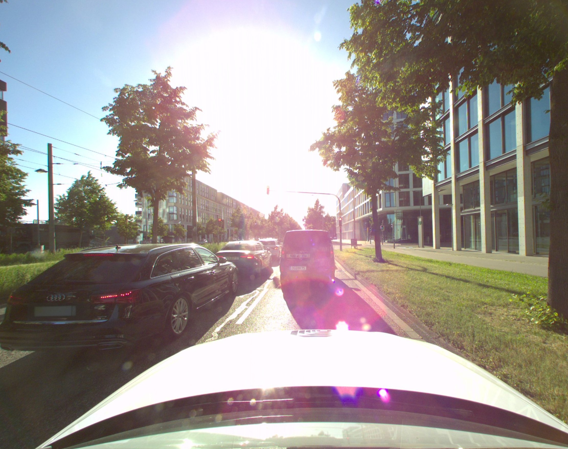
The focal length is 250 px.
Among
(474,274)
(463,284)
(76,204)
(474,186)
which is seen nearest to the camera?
(463,284)

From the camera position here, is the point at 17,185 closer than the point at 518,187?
No

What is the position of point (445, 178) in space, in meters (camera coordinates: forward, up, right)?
(25.32, 4.89, 17.43)

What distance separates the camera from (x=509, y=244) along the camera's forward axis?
2892 centimetres

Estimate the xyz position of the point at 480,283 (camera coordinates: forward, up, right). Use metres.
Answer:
(6.67, -1.69, 5.78)

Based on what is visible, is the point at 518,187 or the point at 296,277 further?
the point at 518,187

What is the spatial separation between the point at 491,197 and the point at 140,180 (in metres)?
24.6

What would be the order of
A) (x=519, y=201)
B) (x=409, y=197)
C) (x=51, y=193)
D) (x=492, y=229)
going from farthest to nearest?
1. (x=409, y=197)
2. (x=51, y=193)
3. (x=492, y=229)
4. (x=519, y=201)

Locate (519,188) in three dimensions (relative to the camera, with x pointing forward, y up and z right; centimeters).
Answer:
(1562, 246, 1618)

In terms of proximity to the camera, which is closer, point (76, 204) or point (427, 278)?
point (427, 278)

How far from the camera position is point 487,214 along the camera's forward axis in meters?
18.8

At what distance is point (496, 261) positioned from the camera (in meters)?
13.1

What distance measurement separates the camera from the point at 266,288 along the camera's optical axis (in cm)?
739

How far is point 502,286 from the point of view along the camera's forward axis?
6.06 metres

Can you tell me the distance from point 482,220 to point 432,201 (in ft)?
28.3

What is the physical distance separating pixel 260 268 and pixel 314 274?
3.19 meters

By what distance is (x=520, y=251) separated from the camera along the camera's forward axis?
50.5 feet

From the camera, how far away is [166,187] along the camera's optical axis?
51.8ft

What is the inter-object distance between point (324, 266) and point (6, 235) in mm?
39479

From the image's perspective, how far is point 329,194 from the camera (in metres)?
23.5

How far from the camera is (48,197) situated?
21.0 metres

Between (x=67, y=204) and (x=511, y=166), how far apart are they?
50035mm

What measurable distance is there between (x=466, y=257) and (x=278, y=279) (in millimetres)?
14338
